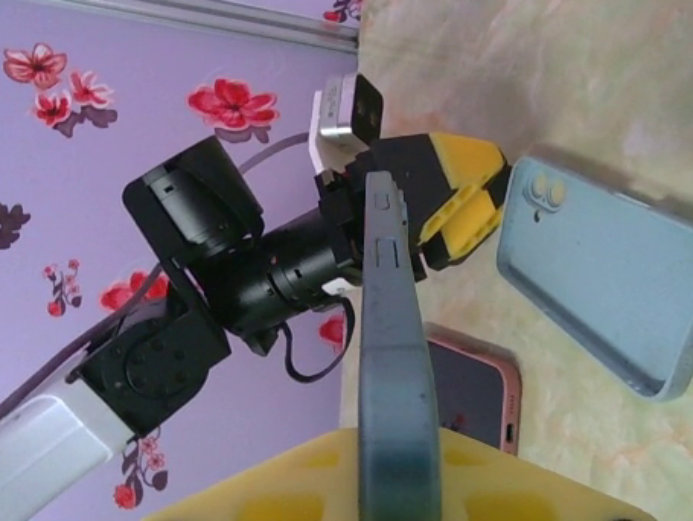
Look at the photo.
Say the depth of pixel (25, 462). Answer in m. Approximately 0.348 metres.
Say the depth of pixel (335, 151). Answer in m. Approximately 0.370 metres.
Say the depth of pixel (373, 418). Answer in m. Approximately 0.063 metres.
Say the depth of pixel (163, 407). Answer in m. Approximately 0.361 metres.
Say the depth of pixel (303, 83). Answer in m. Approximately 0.821 metres.
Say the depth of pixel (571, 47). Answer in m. Approximately 0.311 metres.
